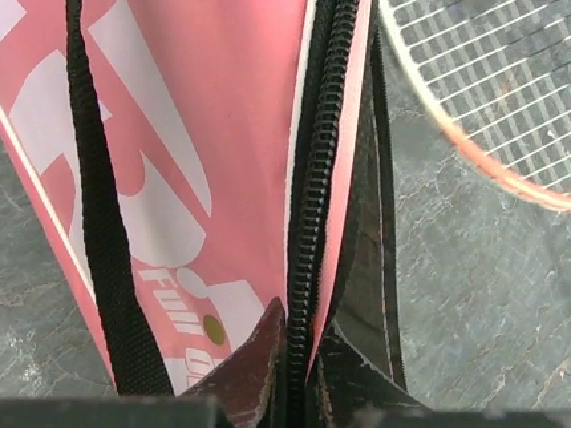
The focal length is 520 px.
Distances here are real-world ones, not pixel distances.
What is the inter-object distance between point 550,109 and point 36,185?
363 mm

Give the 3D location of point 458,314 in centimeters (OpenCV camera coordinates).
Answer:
(11.8, 6.8, 34.8)

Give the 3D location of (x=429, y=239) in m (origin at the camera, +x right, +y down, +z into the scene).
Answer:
(0.095, 0.017, 0.341)

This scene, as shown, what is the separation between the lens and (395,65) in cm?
33.9

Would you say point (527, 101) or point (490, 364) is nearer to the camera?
point (490, 364)

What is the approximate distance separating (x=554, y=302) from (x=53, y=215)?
352mm

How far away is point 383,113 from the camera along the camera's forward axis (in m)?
0.333

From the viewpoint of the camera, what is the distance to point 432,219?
13.52 inches

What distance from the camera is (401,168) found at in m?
0.336

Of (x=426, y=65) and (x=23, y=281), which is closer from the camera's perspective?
(x=23, y=281)

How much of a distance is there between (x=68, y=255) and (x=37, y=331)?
0.124ft

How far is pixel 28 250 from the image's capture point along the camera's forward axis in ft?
0.798

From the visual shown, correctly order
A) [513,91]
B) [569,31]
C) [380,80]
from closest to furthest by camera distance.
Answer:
1. [380,80]
2. [513,91]
3. [569,31]

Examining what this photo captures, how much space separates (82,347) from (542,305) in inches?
12.63

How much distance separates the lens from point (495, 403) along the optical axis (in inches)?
14.04

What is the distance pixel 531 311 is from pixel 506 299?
0.092ft

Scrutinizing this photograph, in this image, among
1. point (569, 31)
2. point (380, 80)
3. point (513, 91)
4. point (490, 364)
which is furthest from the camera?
point (569, 31)

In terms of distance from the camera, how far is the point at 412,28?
0.347 meters

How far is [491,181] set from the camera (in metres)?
0.368

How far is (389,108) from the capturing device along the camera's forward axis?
0.335 m

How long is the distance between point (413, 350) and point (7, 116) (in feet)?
0.859

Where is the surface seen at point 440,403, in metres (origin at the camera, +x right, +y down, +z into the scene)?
(0.103, 0.126, 0.336)

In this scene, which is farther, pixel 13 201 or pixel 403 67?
pixel 403 67
